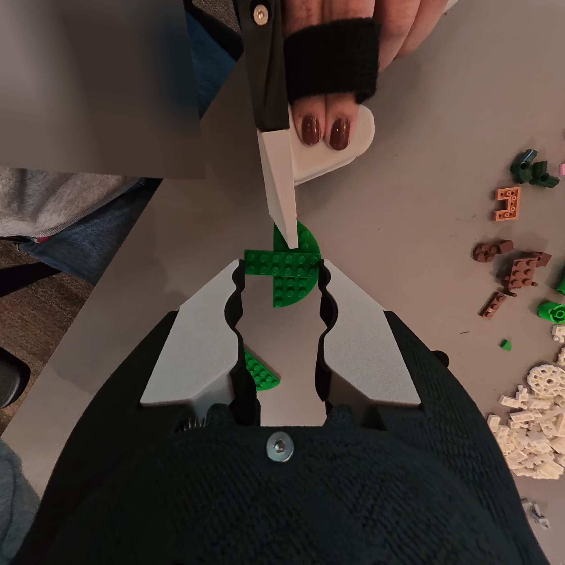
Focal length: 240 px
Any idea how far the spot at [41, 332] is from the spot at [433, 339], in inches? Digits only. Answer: 57.6
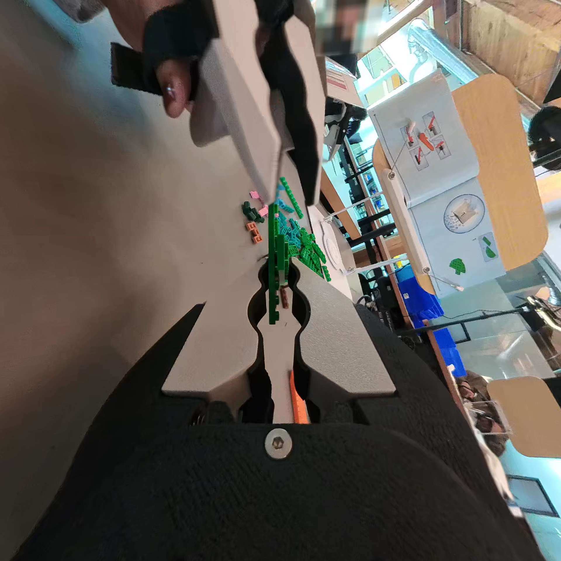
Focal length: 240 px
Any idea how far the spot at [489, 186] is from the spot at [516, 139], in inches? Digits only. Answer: 3.1
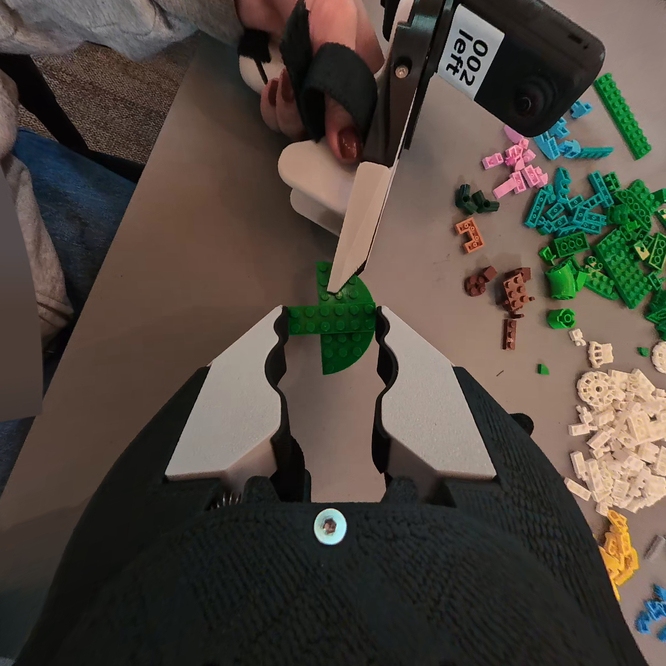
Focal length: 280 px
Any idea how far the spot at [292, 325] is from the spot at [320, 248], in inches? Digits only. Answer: 3.0
